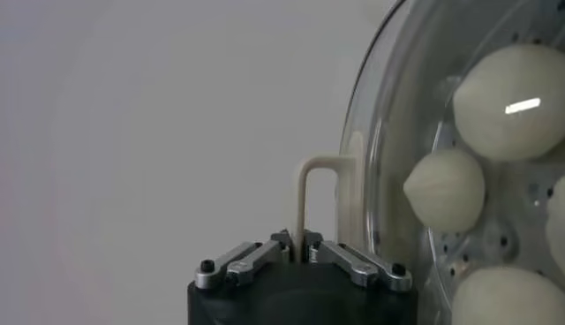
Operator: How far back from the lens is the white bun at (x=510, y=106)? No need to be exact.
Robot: ~19 centimeters.
